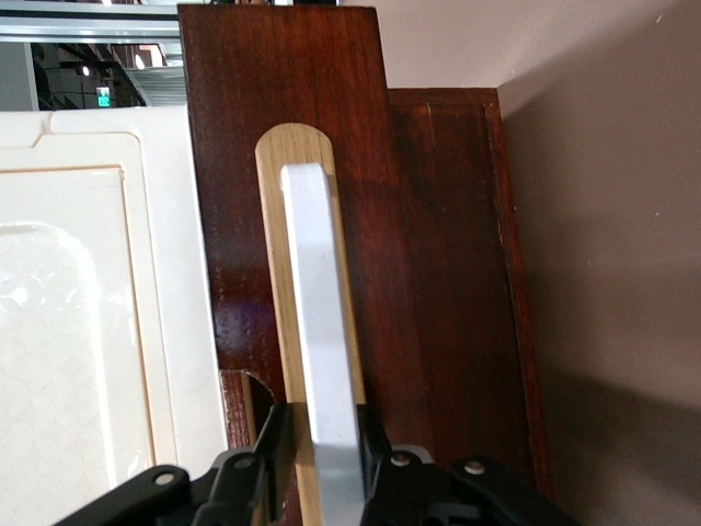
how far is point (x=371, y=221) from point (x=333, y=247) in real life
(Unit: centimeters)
2.9
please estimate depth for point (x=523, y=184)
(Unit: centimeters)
27.0
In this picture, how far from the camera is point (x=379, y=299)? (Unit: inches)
6.4
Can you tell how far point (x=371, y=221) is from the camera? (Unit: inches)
6.4
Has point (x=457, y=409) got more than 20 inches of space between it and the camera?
no
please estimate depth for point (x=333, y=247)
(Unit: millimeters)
139
